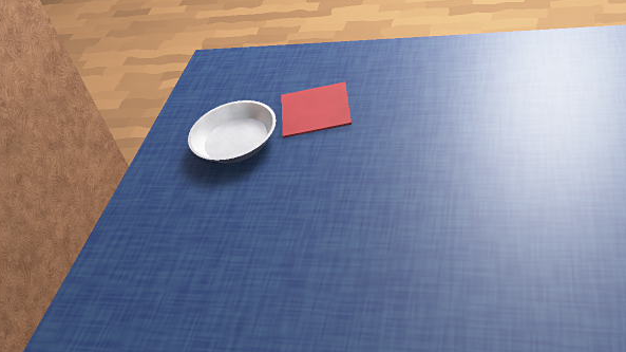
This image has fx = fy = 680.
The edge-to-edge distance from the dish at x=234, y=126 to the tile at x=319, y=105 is 1.4 centimeters.
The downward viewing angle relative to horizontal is 42 deg.
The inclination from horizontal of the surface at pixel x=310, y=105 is 0 deg.
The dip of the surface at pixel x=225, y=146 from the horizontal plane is 0 deg.
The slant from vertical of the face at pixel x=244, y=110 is 38 deg.
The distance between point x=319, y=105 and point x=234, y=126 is 12.5 centimeters.
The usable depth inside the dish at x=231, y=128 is 1.8 centimeters.
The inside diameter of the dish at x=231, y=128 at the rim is 11.7 centimeters.
